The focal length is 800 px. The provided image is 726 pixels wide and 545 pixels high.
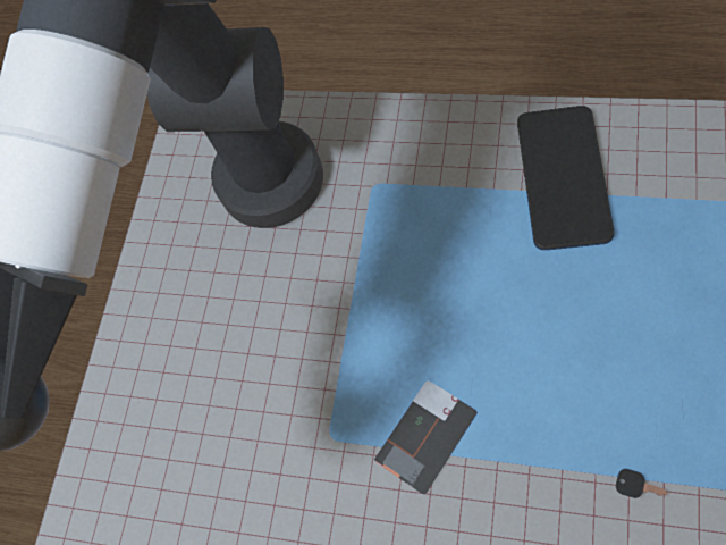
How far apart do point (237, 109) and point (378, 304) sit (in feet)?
0.75

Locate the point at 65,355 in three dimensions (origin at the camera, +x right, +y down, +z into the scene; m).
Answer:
(-0.606, 0.170, 1.635)

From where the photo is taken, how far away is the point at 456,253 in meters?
0.77

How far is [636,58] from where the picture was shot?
1.69 metres

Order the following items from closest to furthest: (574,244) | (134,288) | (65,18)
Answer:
(65,18) < (574,244) < (134,288)

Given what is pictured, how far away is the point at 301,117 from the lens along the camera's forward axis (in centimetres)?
86.5

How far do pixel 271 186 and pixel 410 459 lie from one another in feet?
0.96

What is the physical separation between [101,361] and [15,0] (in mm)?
1653

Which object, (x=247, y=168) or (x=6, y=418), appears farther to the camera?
(x=247, y=168)

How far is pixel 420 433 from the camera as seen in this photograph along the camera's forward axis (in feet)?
2.30

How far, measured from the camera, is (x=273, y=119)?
2.261ft

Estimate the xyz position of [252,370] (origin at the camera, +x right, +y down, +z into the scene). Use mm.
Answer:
(-104, 92, 755)

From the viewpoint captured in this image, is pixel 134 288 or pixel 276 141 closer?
pixel 276 141

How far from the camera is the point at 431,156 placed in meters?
0.82

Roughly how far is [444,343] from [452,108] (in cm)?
25.8

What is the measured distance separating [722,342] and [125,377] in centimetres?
54.6

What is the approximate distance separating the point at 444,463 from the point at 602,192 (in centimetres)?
29.4

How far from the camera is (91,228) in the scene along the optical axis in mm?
394

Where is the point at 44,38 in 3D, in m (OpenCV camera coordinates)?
(-0.148, -0.109, 0.372)

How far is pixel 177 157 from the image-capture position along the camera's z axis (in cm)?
87.1

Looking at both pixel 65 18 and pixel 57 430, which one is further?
pixel 57 430

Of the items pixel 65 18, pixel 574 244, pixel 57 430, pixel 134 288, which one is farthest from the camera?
pixel 57 430

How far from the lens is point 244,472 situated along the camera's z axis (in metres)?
0.72
